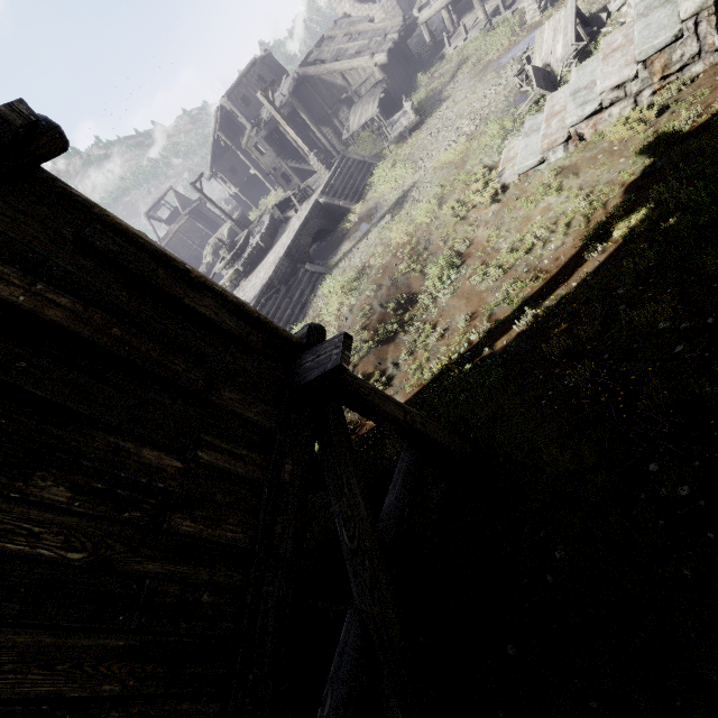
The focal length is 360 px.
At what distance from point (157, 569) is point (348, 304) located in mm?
11134

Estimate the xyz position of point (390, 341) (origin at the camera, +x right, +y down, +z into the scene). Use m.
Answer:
(0.94, -0.51, 10.52)

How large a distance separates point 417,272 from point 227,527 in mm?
10547

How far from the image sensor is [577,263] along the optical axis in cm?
720

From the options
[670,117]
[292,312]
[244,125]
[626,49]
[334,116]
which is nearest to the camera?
[670,117]

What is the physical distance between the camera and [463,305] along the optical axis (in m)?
9.33

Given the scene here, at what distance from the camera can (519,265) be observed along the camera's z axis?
8.58 metres

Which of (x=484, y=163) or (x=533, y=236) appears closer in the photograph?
(x=533, y=236)

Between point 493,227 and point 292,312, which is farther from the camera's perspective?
point 292,312

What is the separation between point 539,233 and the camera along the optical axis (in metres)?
8.45

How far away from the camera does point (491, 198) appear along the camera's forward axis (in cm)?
1077

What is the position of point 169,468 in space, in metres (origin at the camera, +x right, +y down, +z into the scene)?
(-1.23, 0.71, 2.34)

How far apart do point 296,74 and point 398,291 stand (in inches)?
858

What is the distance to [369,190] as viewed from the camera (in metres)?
18.3

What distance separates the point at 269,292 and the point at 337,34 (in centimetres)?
2287

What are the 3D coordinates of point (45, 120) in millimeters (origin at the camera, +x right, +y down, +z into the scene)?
(-2361, -1795, 2703)

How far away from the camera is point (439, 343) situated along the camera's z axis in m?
9.10

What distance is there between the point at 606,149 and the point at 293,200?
14982 millimetres

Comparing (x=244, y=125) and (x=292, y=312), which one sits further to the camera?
(x=244, y=125)

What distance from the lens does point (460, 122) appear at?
14922mm

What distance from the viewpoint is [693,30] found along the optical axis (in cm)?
682

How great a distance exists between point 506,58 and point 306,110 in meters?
16.1

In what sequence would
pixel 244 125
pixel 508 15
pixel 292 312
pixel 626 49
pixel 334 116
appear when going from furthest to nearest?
1. pixel 244 125
2. pixel 334 116
3. pixel 508 15
4. pixel 292 312
5. pixel 626 49
